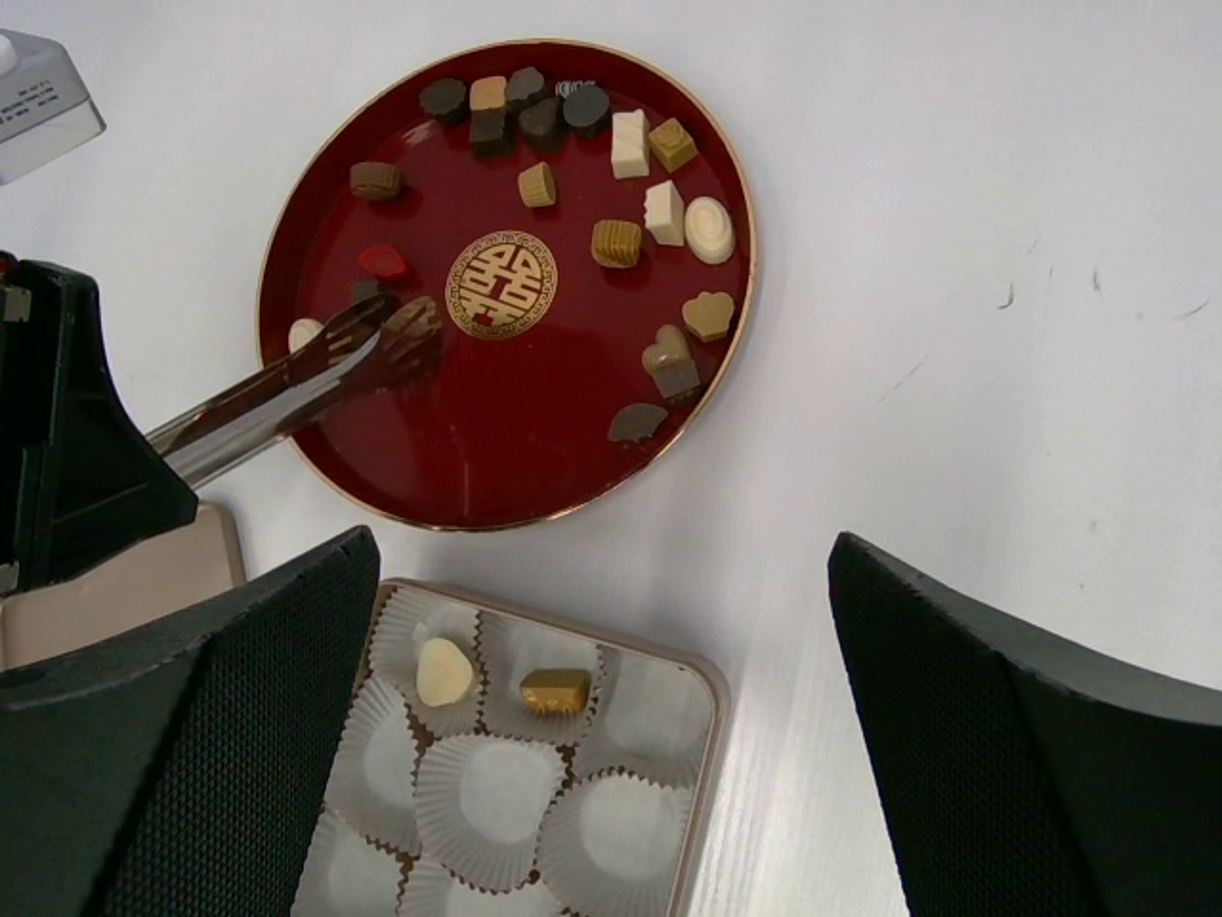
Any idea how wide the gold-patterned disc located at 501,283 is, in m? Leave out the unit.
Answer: 0.069
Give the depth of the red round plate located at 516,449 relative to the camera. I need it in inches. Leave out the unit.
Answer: 16.5
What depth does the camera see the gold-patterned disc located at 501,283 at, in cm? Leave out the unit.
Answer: 44.7
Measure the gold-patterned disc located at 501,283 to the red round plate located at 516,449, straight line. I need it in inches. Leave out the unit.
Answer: 4.1
